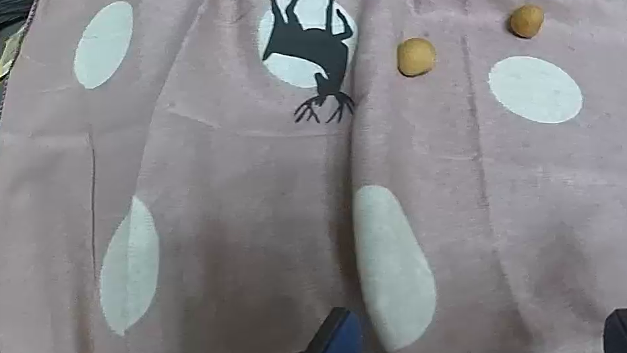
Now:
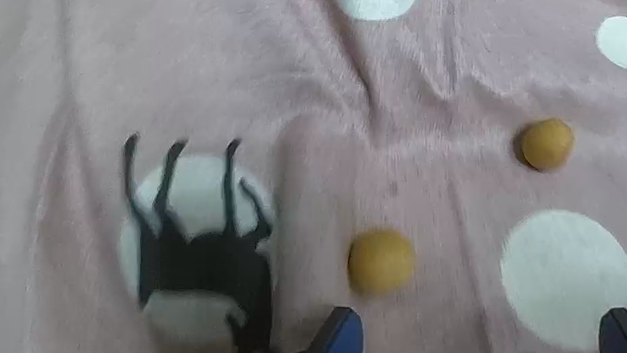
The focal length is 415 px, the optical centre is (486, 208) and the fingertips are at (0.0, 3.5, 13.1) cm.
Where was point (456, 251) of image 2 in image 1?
[461, 66]
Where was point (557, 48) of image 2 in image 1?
out of view
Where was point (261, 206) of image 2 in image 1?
[347, 23]
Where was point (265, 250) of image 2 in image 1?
[347, 43]
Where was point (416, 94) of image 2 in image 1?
out of view
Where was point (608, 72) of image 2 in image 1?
out of view
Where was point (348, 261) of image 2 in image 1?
[396, 57]
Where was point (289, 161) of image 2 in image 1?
[368, 4]
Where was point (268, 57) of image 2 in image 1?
out of view
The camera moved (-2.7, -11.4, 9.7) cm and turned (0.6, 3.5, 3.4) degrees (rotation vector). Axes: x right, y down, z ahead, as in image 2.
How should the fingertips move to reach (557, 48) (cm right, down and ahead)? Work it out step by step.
Same point in image 1: out of view, so can't triangulate
Depth ≈ 22.2 cm
Right of the camera ≈ 4.1 cm
Down from the camera ≈ -9.2 cm
From the fingertips = (right, down, depth) - fingertips = (4.1, -9.2, 22.2) - (0.0, 3.5, 13.1) = (4.1, -12.7, 9.1) cm
Between the fingers? no
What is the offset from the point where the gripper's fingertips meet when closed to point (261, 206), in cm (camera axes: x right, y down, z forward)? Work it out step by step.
Same point in image 1: (347, 23)
Lens distortion: too large to triangulate
Depth ≈ 14.5 cm
Right of the camera ≈ -8.8 cm
Down from the camera ≈ -0.1 cm
From the fingertips = (right, down, depth) - fingertips = (-8.8, -0.1, 14.5) - (0.0, 3.5, 13.1) = (-8.8, -3.6, 1.4) cm
Between the fingers? no
